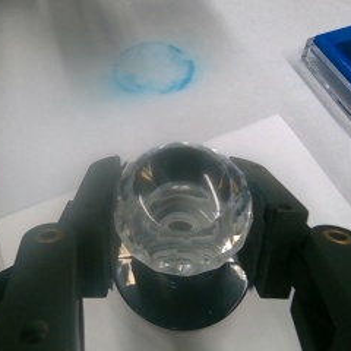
In this photo, of the spot at [78, 283] and the spot at [126, 280], the one closer to the camera is the spot at [78, 283].
In camera coordinates, the spot at [205, 287] has a depth of 92 mm.
The distance from the camera to the spot at [263, 255] is 81 mm.
The direct distance between the spot at [263, 255] and the spot at [319, 290] works out to 19 mm.
The distance from the spot at [126, 280] to the spot at [205, 287] is 23 mm.
